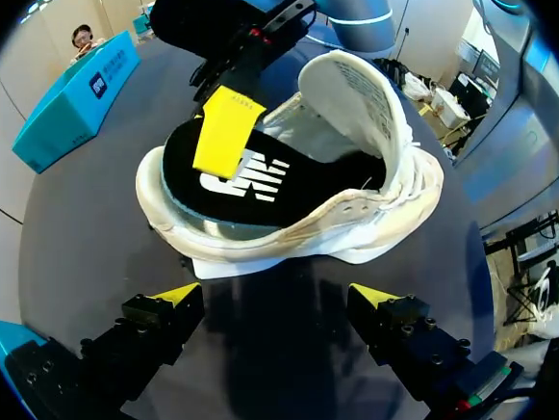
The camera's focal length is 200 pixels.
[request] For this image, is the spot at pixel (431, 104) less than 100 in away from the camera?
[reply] Yes
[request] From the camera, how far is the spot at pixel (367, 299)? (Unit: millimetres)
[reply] Approximately 82 mm
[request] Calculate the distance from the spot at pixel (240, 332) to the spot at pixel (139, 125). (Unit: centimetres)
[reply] Approximately 35 cm
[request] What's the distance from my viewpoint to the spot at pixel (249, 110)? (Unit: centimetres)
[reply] Approximately 8 cm
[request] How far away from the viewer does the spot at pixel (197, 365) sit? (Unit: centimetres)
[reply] Approximately 15 cm
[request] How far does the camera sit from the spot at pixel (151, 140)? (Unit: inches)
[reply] Approximately 10 in
